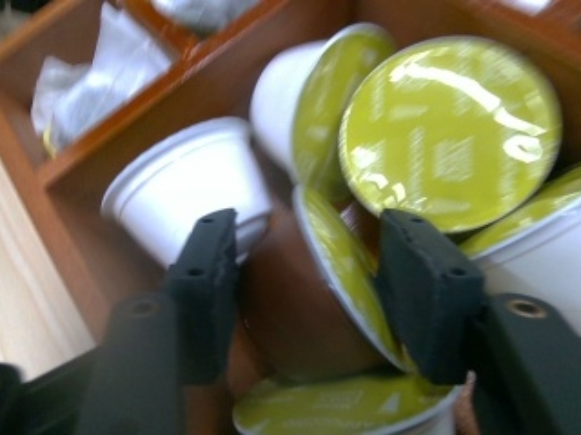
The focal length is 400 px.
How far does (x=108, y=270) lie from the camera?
0.104 metres

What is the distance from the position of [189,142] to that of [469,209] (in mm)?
75

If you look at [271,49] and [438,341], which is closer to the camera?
[438,341]

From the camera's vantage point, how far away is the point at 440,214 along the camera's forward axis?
103 millimetres

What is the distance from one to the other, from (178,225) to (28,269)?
0.096 m

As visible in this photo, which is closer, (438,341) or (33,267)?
(438,341)

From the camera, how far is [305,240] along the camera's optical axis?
3.25 inches

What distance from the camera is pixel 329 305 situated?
0.080 metres

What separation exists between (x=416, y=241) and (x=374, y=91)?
0.054 metres

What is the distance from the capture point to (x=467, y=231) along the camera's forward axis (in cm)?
10.0

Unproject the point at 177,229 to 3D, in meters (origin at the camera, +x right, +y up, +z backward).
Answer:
(-0.031, -0.003, -0.105)

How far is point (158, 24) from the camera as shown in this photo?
0.125 metres

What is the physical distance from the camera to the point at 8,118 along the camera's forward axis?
0.122 metres

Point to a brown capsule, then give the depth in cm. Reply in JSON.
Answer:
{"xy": [316, 303], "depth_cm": 8.1}

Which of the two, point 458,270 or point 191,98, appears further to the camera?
point 191,98

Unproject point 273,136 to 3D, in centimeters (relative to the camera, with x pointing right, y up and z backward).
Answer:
(-0.5, 2.4, -11.8)

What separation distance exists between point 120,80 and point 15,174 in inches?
1.90

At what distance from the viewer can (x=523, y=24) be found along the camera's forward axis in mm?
100
